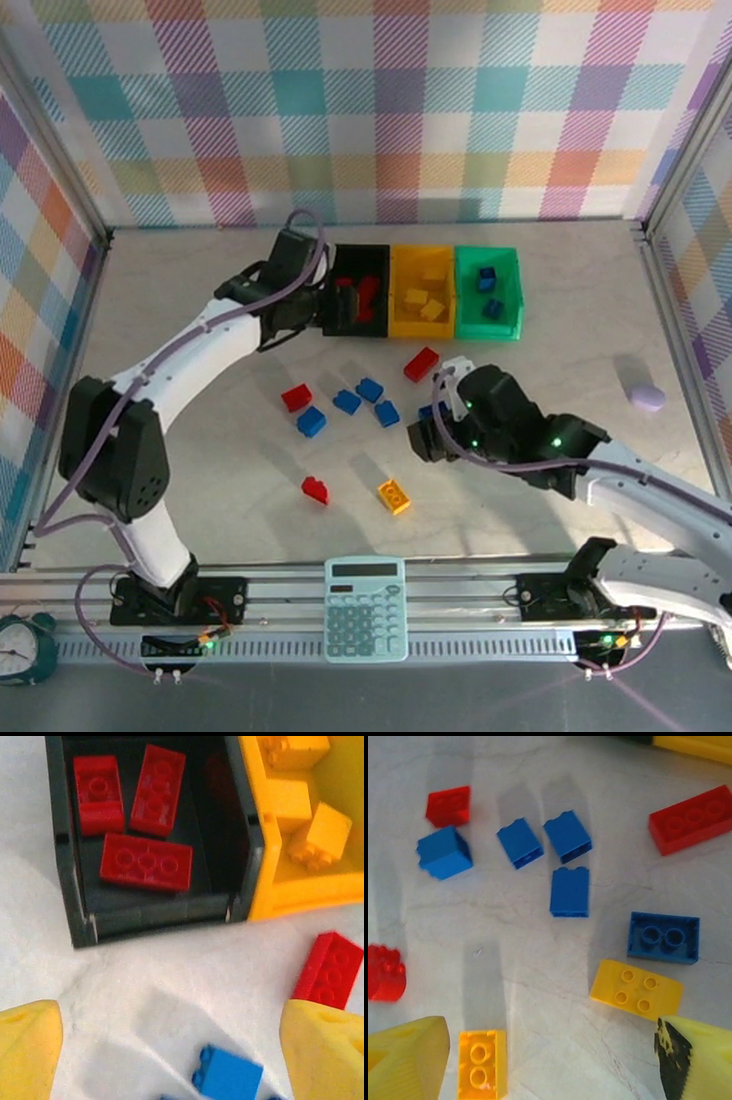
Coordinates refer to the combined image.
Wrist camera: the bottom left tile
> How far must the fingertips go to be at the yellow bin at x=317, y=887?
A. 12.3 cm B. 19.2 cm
B
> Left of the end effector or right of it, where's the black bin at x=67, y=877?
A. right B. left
B
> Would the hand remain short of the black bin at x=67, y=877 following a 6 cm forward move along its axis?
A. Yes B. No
A
